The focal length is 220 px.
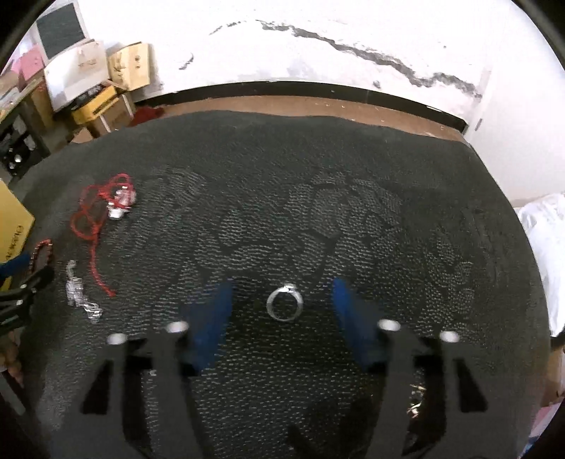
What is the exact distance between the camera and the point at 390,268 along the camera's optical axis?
0.121 metres

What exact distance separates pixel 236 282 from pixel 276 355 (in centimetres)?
4.7

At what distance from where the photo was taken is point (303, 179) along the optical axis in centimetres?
16.1

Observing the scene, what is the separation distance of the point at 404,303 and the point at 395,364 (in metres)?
0.064

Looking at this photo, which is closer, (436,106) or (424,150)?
(424,150)

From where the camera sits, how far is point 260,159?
0.576 feet

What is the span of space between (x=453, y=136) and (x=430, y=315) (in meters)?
1.583

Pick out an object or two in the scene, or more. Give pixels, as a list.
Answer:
- chain [79,296]
- cord [95,236]
- silver ring [284,303]

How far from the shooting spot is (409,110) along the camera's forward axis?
1.106 metres

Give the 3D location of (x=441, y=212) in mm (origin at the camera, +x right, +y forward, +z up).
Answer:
(130, 144, 15)

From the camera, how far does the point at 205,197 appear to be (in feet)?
0.506

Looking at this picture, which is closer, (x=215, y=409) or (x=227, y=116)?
(x=215, y=409)

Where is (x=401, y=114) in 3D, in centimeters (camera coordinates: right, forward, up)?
(77.0, 111.4, 76.8)

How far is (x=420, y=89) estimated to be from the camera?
0.961 metres

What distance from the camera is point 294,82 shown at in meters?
1.113

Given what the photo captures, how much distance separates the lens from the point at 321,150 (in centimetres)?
18.2

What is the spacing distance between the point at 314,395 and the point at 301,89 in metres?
1.448

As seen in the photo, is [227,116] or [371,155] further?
[227,116]
